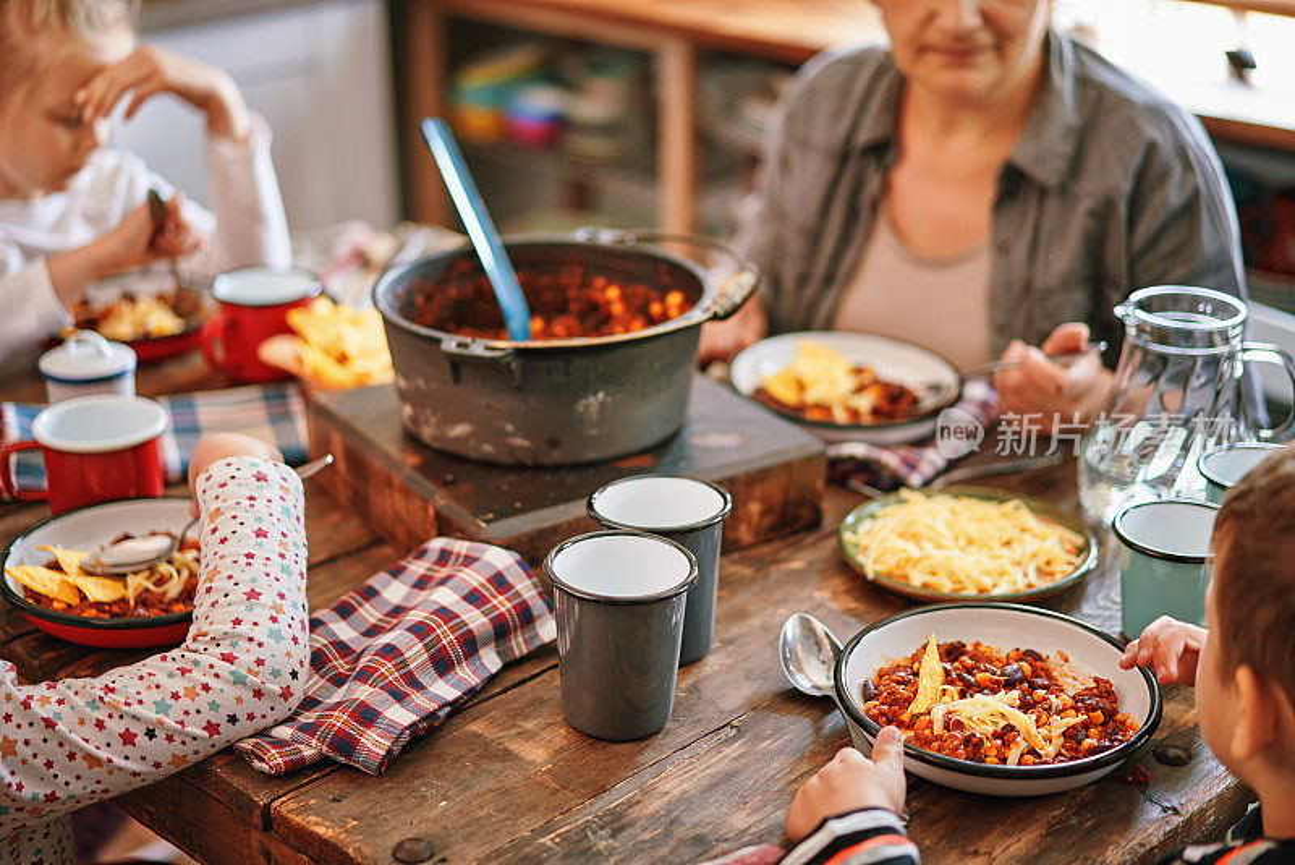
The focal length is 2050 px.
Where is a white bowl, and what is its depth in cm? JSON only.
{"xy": [1004, 639], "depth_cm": 145.2}
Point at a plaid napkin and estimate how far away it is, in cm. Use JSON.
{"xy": [407, 655], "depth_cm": 141.5}
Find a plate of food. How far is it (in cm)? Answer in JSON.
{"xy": [996, 695], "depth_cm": 136.5}
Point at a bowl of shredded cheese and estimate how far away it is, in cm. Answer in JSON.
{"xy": [968, 545], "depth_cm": 157.8}
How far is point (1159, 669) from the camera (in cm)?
138.7
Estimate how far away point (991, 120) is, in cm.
195.5
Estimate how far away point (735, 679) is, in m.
1.448
